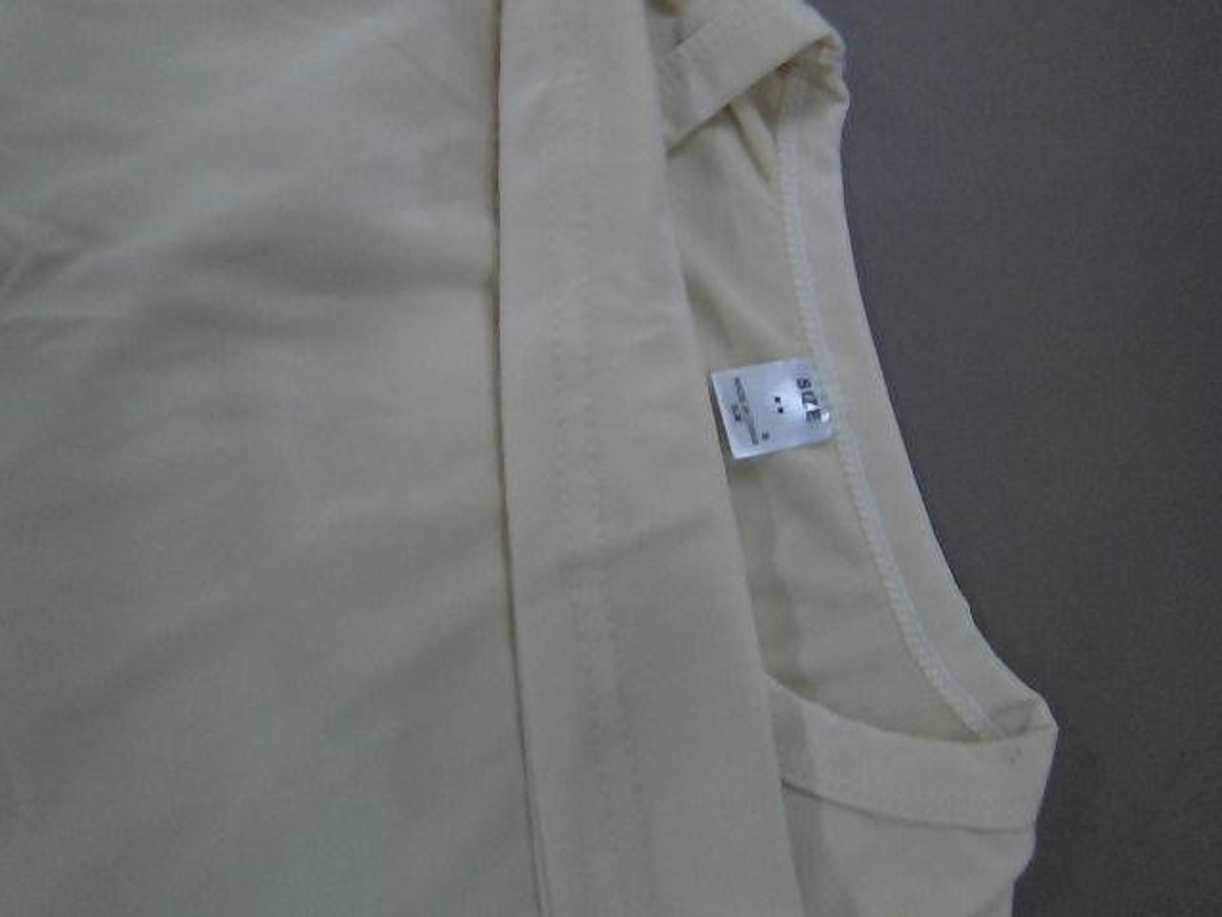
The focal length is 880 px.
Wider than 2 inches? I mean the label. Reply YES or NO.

NO

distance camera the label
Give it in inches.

That's 7.8 inches.

